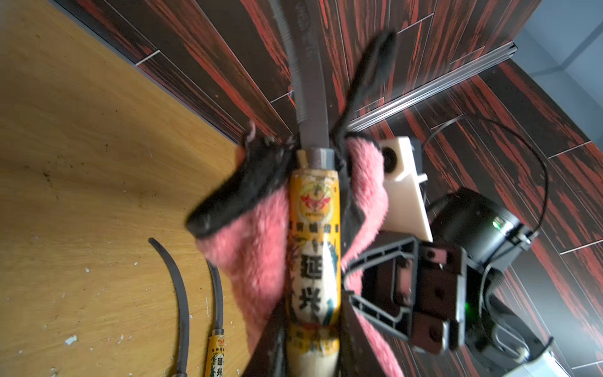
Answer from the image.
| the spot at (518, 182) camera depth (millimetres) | 618 |
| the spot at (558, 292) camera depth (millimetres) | 539 |
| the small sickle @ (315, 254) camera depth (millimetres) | 68 |
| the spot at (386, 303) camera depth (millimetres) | 144 |
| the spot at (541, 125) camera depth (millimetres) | 637 |
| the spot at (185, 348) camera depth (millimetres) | 268 |
